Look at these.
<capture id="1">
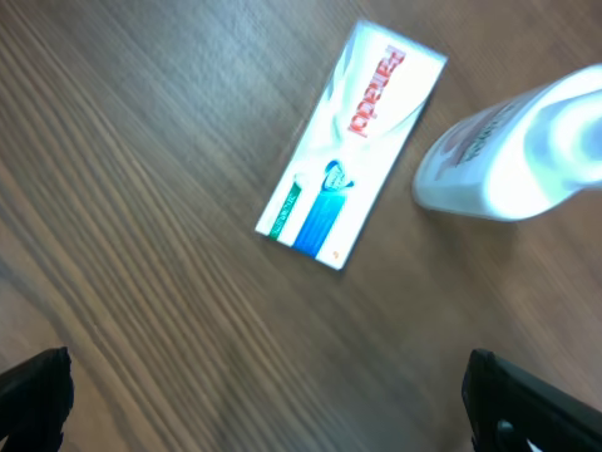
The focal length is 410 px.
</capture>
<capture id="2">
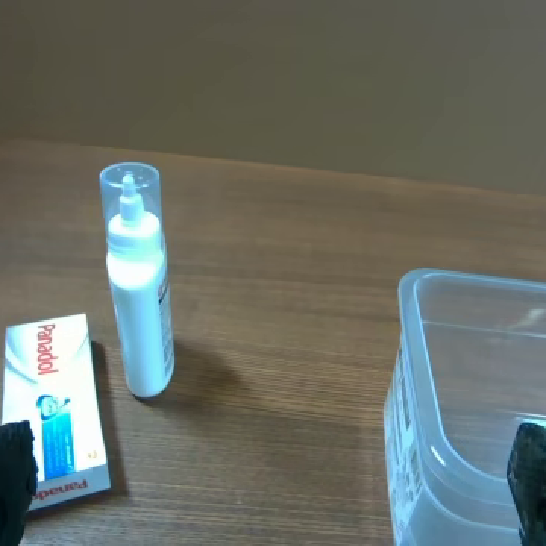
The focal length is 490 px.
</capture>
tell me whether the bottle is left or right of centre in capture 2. left
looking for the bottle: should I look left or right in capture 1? right
